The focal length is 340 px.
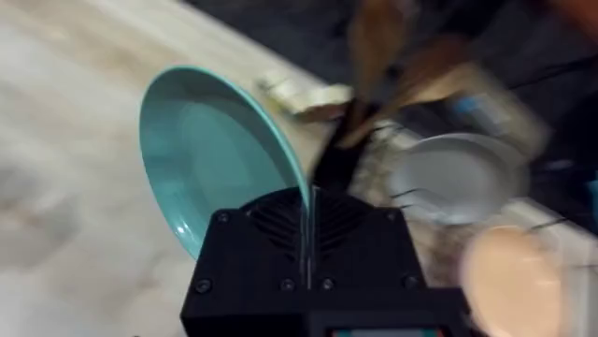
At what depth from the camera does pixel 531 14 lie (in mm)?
2515

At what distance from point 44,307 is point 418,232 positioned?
0.514 metres

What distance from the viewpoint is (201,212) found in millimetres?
273

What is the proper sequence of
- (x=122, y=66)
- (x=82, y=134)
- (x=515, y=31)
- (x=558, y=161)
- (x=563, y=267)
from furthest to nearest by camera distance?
(x=515, y=31), (x=558, y=161), (x=563, y=267), (x=122, y=66), (x=82, y=134)

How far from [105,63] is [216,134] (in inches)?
15.96

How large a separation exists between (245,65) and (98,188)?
0.300m

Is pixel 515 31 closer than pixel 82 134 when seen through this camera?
No

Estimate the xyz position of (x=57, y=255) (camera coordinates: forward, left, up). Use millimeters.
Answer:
(414, 298, -111)

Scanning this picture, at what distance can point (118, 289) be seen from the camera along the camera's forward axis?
417 millimetres

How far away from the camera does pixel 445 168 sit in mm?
505

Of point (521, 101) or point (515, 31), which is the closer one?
point (521, 101)

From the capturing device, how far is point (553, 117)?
2041 mm

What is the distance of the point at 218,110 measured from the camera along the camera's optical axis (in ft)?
0.750

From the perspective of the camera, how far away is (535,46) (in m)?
2.372

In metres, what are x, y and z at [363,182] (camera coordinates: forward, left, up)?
(0.567, -0.100, -0.030)

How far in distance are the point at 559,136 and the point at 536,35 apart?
889 millimetres

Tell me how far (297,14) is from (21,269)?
180.1 cm

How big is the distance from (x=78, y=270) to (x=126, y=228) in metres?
0.068

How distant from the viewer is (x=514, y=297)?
0.515 m

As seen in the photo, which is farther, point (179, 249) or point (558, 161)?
point (558, 161)

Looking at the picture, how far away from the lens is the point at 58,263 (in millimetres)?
411

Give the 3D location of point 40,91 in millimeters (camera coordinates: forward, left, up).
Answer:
(486, 374, 103)

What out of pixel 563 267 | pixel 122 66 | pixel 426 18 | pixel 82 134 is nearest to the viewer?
pixel 82 134
